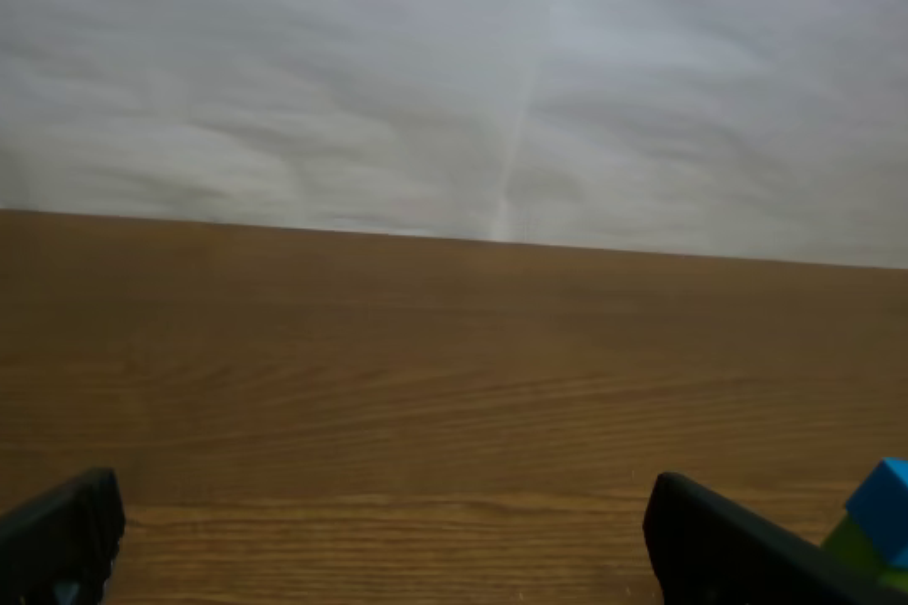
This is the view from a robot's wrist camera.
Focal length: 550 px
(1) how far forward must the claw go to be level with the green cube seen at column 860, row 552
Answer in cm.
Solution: 8.2 centimeters
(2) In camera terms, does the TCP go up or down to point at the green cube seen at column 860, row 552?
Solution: Down
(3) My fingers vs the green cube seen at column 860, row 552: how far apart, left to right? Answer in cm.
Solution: 18.8 centimeters right
